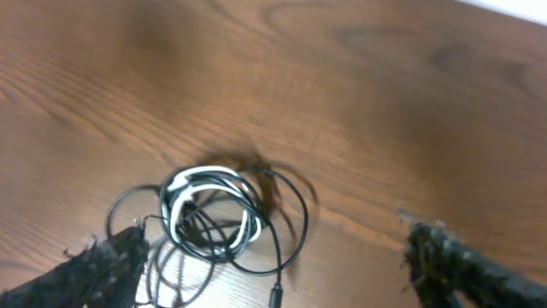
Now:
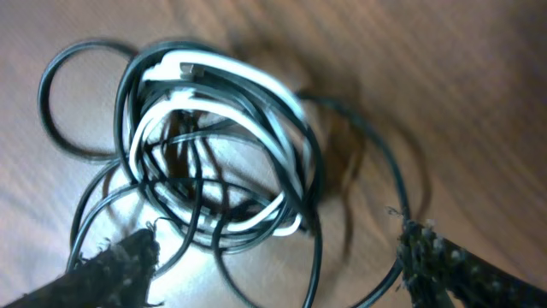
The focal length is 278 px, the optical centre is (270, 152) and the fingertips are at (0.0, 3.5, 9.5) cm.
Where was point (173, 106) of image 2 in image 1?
[183, 198]
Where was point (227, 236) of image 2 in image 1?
[231, 251]
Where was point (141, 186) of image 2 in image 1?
[180, 244]
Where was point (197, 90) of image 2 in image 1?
[193, 184]
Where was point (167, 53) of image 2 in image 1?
[175, 175]
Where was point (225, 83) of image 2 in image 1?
[203, 176]
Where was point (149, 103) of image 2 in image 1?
[172, 201]
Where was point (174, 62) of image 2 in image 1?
[181, 177]
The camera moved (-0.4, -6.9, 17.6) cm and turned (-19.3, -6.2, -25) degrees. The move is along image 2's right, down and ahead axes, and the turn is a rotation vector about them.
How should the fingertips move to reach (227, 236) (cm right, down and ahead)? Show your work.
Match in image 1: (231, 251)
Lens distortion: small
Corrected for the turn = (231, 251) rotated by (19.3, 6.2, 25) degrees = (246, 138)
Disparity in y = 138 - 236 = -98 px
Pixels from centre = 138 - 152 = -14 px
Depth = (focal length · move down - pixels from centre · move ahead) / disparity = (278 · (-6.9) - (-14) · 17.6) / (-98) = (-1918.2 - (-246.4)) / (-98) = -1671.8 / (-98) = 17.1 cm
Right of the camera = (x - centre x) · depth / focal length = (227 - 270) · 17.1 / 278 = -2.6 cm
Down from the camera = (y - centre y) · depth / focal length = (236 - 152) · 17.1 / 278 = 5.2 cm
Offset = (right, down, depth) - fingertips = (-2.6, 5.2, 17.1) - (0.0, 3.5, 9.5) = (-2.6, 1.7, 7.6) cm
Between the fingers? no
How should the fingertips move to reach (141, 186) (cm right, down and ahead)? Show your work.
Match in image 1: (180, 244)
Lens distortion: small
Corrected for the turn = (180, 244) rotated by (19.3, 6.2, 25) degrees = (205, 112)
Disparity in y = 112 - 186 = -74 px
Pixels from centre = 112 - 152 = -40 px
Depth = (focal length · move down - pixels from centre · move ahead) / disparity = (278 · (-6.9) - (-40) · 17.6) / (-74) = (-1918.2 - (-704)) / (-74) = -1214.2 / (-74) = 16.4 cm
Right of the camera = (x - centre x) · depth / focal length = (141 - 270) · 16.4 / 278 = -7.6 cm
Down from the camera = (y - centre y) · depth / focal length = (186 - 152) · 16.4 / 278 = 2.0 cm
Offset = (right, down, depth) - fingertips = (-7.6, 2.0, 16.4) - (0.0, 3.5, 9.5) = (-7.6, -1.5, 6.9) cm
Between the fingers? no
